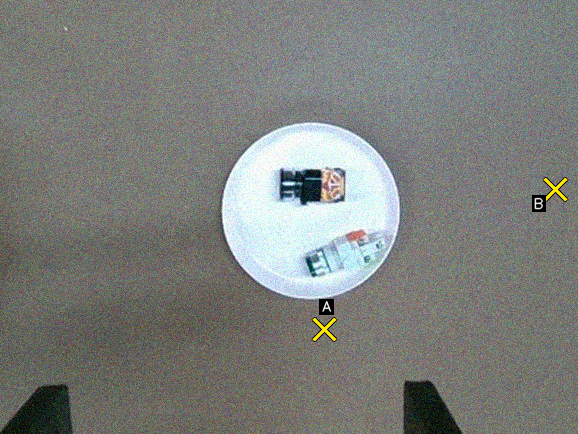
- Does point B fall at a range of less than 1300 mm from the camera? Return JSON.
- {"answer": true}
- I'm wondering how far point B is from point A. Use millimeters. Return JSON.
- {"answer_mm": 292}
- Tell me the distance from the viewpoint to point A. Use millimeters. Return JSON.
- {"answer_mm": 628}
